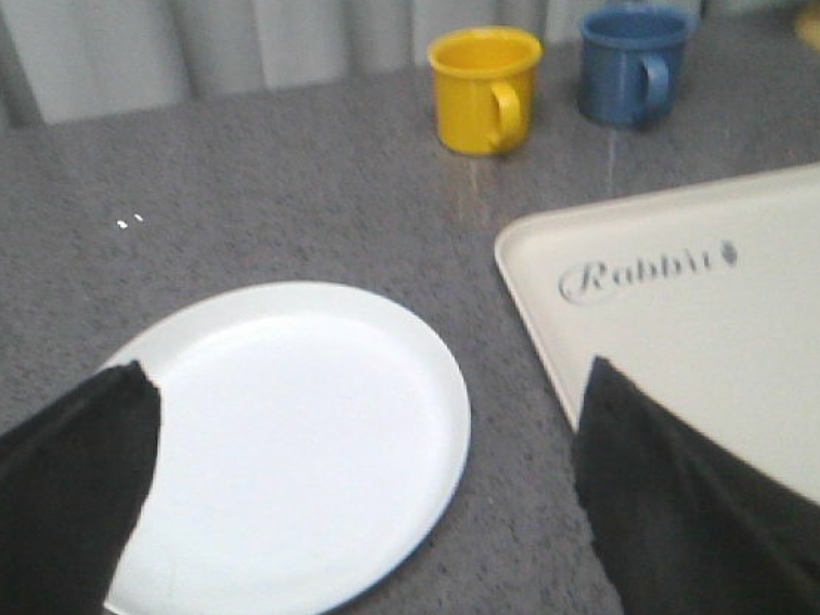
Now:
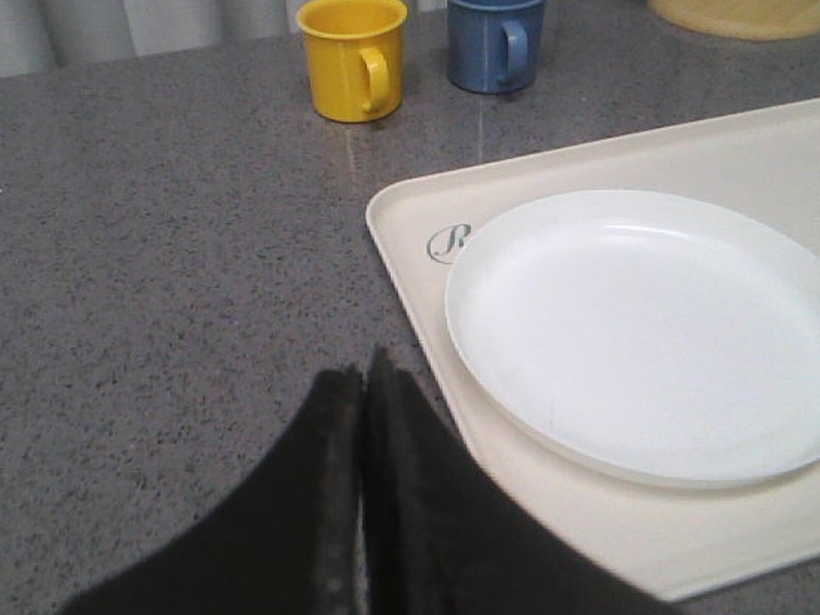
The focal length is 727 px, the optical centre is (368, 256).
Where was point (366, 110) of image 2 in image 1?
[494, 144]
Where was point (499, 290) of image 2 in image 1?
[641, 337]
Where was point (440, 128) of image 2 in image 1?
[570, 162]
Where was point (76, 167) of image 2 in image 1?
[210, 196]
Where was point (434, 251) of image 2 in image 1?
[567, 290]
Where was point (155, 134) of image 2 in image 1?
[283, 165]
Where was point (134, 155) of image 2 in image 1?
[264, 185]
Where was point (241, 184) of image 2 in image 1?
[367, 216]
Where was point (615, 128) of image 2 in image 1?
[764, 165]
